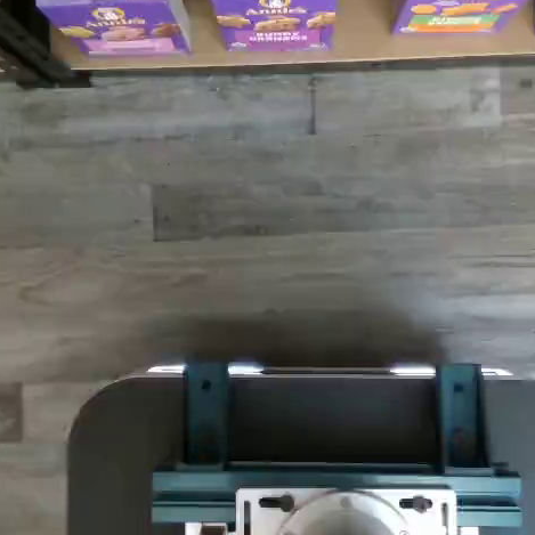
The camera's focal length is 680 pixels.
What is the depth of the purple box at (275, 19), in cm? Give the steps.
Actual size ≈ 13.7 cm
Endpoints: (217, 19), (334, 19)
Apparent size = 334 - 217 = 117 px
Depth = focal length × actual size / apparent size = 680 × 13.7 / 117 = 79.6 cm
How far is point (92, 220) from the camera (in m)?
0.995
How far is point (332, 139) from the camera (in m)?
0.986
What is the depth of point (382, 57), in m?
0.916
